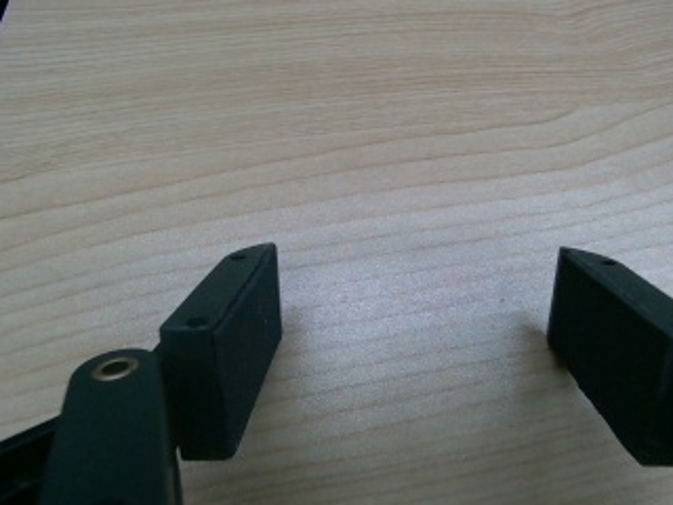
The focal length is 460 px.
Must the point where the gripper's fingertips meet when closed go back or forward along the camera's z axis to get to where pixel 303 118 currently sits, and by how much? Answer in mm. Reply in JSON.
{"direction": "forward", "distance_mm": 32}

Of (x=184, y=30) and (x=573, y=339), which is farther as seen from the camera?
(x=184, y=30)

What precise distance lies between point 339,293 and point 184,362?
53mm

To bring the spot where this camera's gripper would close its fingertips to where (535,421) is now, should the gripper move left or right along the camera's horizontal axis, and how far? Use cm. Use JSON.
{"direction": "right", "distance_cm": 2.5}

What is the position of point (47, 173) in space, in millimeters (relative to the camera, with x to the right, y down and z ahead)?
(-85, -23, 140)

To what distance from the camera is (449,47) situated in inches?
6.21

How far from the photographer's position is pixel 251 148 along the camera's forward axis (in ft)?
0.46

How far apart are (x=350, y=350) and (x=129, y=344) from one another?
5.3 centimetres

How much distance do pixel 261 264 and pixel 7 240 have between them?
86mm

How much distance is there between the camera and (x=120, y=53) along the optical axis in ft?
0.54

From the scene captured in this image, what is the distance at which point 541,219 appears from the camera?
12.2 centimetres

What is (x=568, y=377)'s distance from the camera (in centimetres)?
10.1

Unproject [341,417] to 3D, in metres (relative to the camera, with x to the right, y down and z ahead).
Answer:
(0.001, 0.036, 0.101)

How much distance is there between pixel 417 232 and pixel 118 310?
78 millimetres

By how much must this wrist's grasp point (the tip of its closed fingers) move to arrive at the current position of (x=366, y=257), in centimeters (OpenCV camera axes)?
(-1.0, -0.6, 0.8)

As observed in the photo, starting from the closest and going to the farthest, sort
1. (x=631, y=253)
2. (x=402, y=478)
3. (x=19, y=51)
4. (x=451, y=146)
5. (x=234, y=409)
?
(x=234, y=409), (x=402, y=478), (x=631, y=253), (x=451, y=146), (x=19, y=51)

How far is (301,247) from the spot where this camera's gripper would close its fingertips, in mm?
31

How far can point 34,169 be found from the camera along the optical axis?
5.56 inches

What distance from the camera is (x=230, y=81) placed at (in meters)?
0.15

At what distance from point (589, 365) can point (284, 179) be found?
0.301ft

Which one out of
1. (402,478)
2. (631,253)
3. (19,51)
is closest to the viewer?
(402,478)

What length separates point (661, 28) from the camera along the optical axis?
0.16 meters

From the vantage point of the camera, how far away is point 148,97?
153mm

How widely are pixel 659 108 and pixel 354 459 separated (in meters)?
0.14

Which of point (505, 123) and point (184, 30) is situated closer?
point (505, 123)

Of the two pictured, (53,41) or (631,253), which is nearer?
(631,253)

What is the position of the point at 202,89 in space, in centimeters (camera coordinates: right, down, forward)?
(-4.4, -5.4, 15.4)
